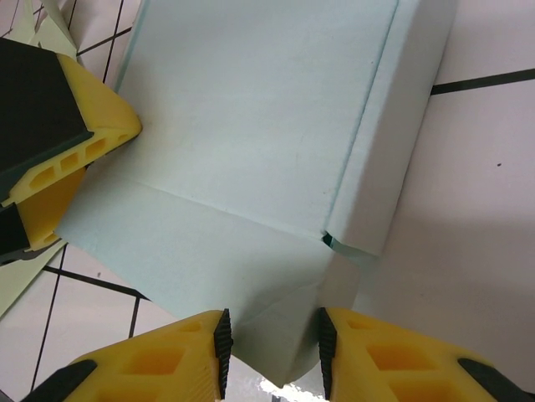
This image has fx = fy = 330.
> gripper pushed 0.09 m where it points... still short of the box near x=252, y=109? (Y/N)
N
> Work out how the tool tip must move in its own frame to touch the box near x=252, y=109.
left 0.008 m / up 0.050 m / forward 0.052 m
